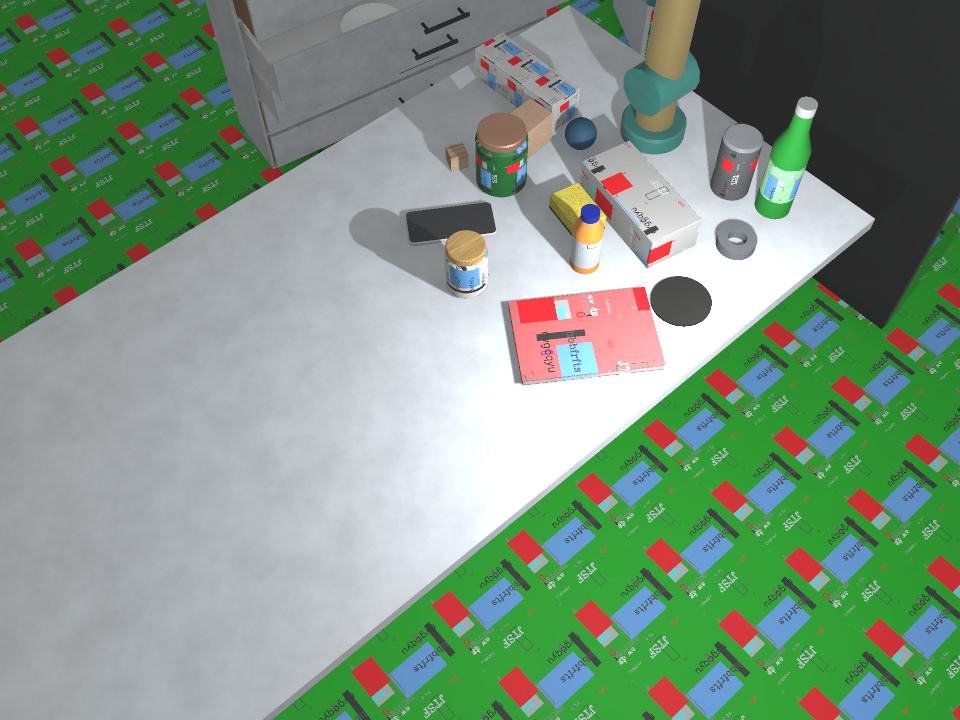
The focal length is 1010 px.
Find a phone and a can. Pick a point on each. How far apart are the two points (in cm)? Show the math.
Phone: at (449, 222), depth ≈ 169.5 cm
Can: at (736, 162), depth ≈ 164.5 cm
Offset in the image plane ≈ 48.0 cm
Depth offset = 169.5 − 164.5 = 5.0 cm
Straight-line distance = √(offset in the image plane² + depth offset²) = √(48.0² + 5.0²) = 48.3 cm
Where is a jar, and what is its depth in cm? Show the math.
Location: (466, 264)
Edge pixels: (466, 230), (466, 297)
Size in the image = 297 − 230 = 67 px
Physical size ≈ 10.7 cm
Depth = focal length × physical size ÷ size in the image = 1010 × 10.7 ÷ 67 = 161.3 cm
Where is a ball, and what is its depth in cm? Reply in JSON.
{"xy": [580, 133], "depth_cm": 175.0}
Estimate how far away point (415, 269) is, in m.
1.65
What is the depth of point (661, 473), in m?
2.17
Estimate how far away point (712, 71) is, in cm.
231.3
